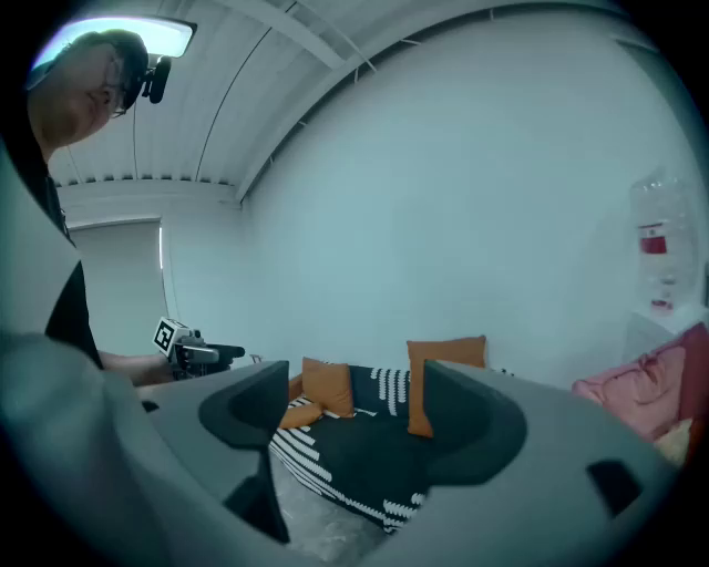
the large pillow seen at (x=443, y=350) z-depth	27in.
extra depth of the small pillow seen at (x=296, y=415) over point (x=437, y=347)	6in.
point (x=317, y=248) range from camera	47in.
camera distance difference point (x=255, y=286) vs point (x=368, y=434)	46in.
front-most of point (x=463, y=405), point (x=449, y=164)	Point (x=463, y=405).
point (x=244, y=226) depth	74in.
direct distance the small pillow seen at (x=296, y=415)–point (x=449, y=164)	65in.
